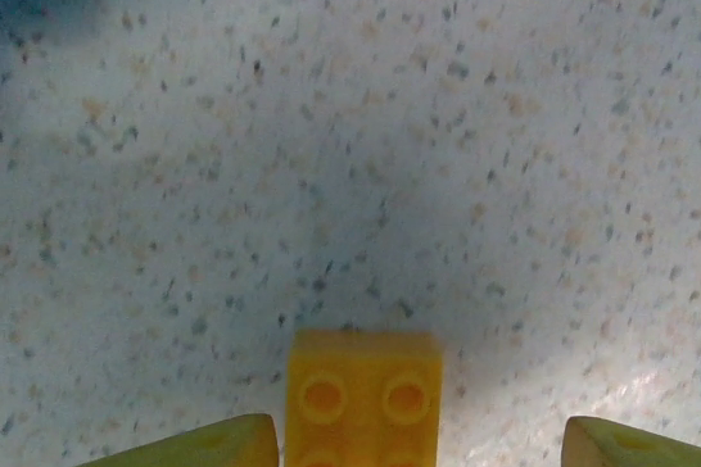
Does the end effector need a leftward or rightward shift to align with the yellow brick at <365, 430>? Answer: Left.
